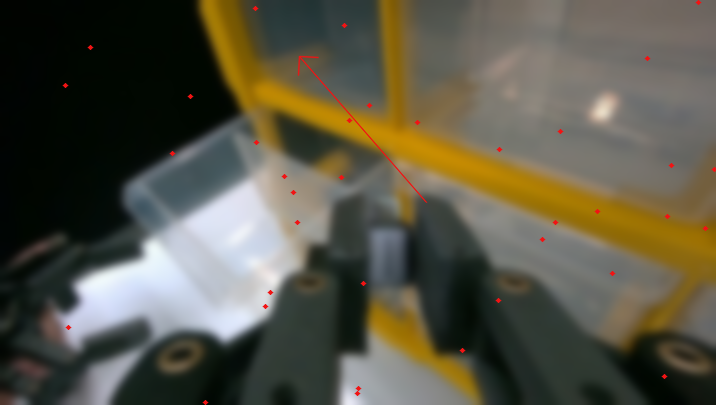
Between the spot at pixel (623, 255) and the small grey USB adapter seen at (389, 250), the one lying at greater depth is the spot at pixel (623, 255).
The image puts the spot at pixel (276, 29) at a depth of eight inches.
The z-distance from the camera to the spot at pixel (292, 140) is eleven inches.
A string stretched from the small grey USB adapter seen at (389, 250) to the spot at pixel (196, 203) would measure seven inches.
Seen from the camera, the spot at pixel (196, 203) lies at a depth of ten inches.
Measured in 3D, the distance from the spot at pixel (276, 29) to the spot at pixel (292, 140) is four inches.
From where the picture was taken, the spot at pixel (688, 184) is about four inches away.
